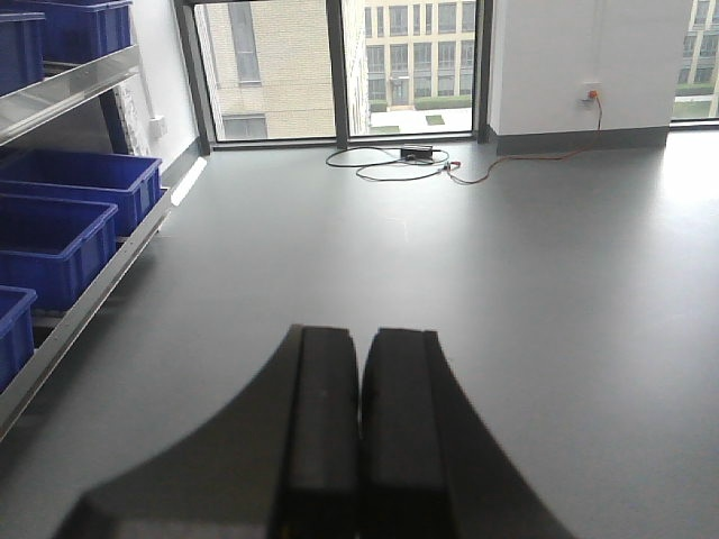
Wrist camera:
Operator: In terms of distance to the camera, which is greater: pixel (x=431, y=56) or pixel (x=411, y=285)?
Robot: Pixel (x=431, y=56) sits farther back.
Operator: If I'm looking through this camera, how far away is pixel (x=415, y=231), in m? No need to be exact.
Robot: The depth is 2.2 metres.
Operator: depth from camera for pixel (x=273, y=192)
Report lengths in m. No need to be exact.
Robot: Its depth is about 2.7 metres.
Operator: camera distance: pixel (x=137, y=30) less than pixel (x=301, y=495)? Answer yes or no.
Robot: No
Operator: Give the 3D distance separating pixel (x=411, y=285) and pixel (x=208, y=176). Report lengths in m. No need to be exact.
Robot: Somewhere around 1.6 metres.
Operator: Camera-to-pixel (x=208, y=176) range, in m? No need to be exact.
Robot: 3.0 metres, roughly.
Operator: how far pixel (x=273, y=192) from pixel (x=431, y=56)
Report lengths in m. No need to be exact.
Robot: Straight line: 1.2 metres.
